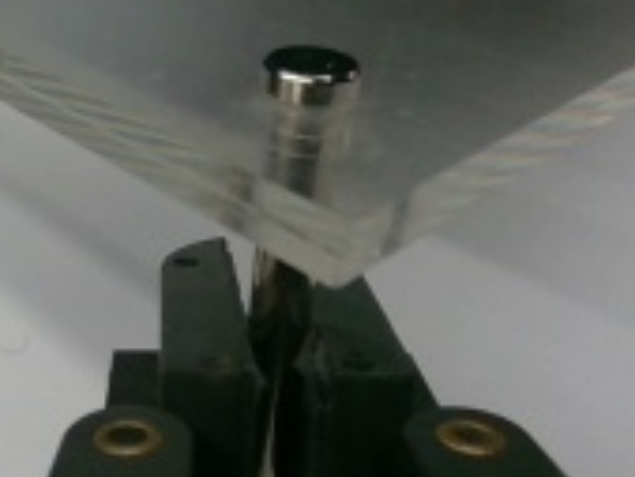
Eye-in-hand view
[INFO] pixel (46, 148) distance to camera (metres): 0.241
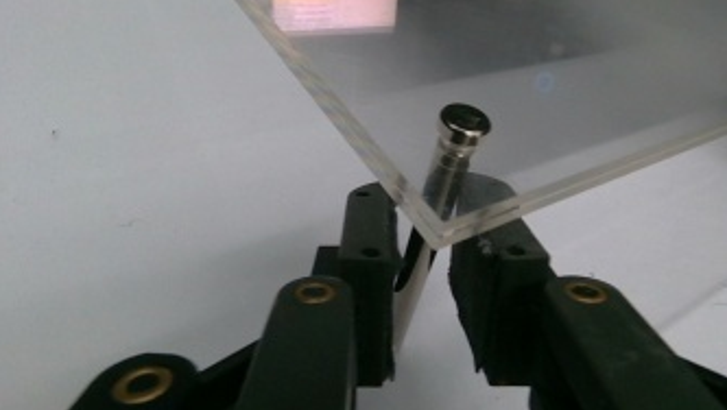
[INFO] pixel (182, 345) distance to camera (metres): 0.106
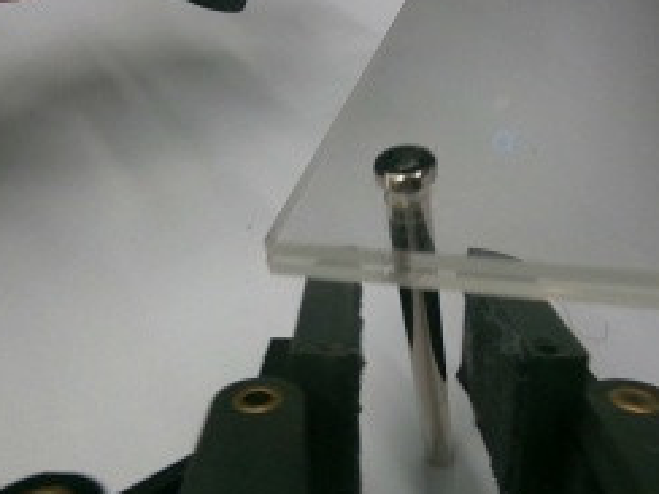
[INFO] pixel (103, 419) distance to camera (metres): 0.139
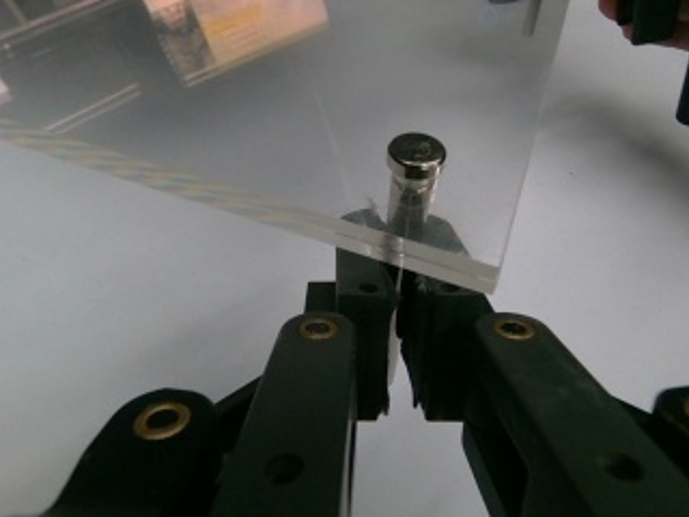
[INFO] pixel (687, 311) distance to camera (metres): 0.211
